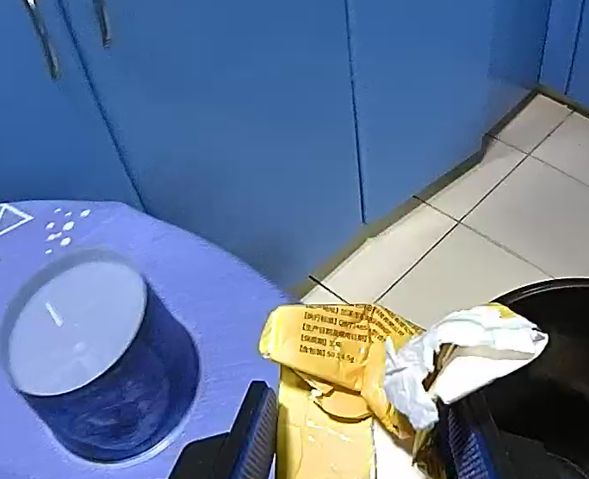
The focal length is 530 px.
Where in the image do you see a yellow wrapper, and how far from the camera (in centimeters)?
(339, 409), 10.8 centimeters

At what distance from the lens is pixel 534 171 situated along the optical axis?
113.4 centimetres

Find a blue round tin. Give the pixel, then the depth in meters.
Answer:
(98,357), 0.176 meters

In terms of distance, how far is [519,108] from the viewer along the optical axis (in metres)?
1.302

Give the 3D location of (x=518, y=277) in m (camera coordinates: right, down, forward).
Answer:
(0.423, 0.070, 0.942)

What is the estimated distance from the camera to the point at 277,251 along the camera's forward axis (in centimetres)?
87.1

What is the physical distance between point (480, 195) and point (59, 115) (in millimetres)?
891

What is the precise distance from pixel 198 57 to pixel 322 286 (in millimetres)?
541

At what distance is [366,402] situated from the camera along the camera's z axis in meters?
0.106

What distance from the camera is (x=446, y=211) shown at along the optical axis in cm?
108.5

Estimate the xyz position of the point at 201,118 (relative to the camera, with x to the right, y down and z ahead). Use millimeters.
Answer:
(-114, -146, 625)

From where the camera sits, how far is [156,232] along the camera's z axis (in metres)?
0.290

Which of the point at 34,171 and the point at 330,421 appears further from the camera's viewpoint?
the point at 34,171

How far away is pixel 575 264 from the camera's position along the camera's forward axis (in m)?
0.941

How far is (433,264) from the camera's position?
99.7 centimetres

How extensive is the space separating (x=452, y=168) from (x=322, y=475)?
108.8 cm

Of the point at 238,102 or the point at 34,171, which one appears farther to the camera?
the point at 238,102

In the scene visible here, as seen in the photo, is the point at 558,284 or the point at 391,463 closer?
the point at 391,463

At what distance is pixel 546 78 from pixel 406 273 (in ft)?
2.420
